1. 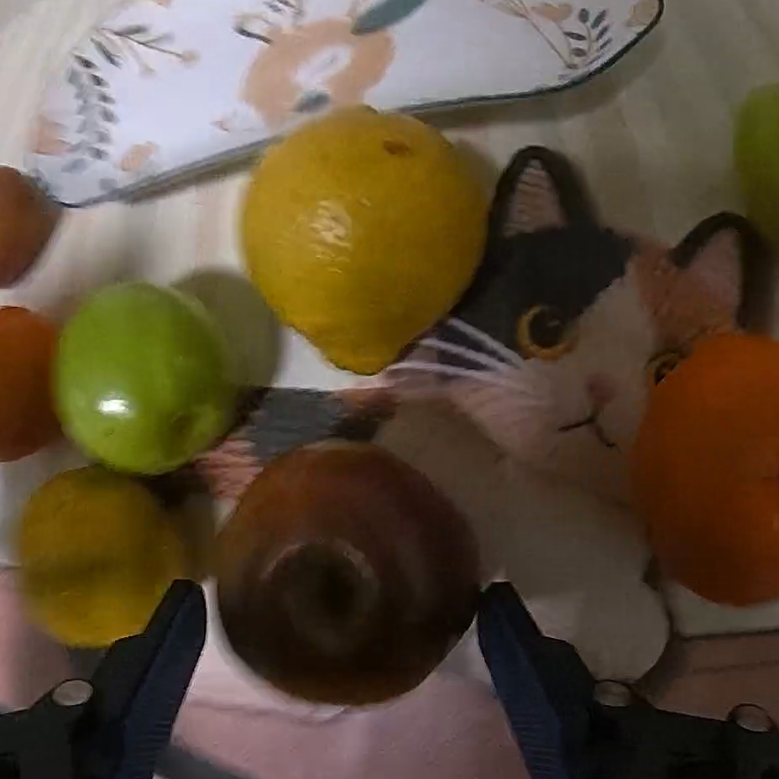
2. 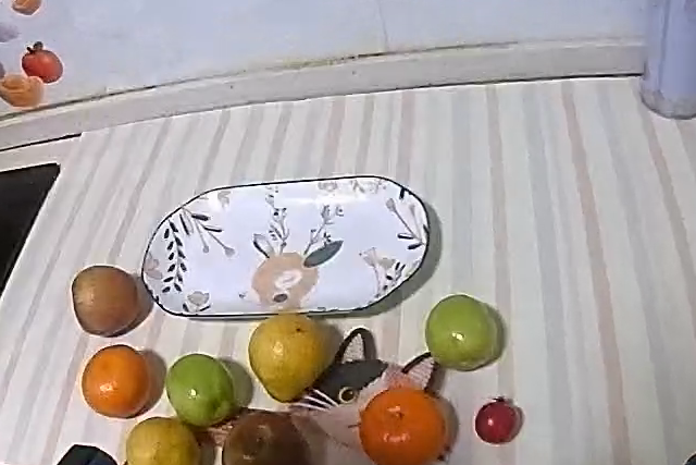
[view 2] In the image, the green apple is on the right.
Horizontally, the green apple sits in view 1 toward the left.
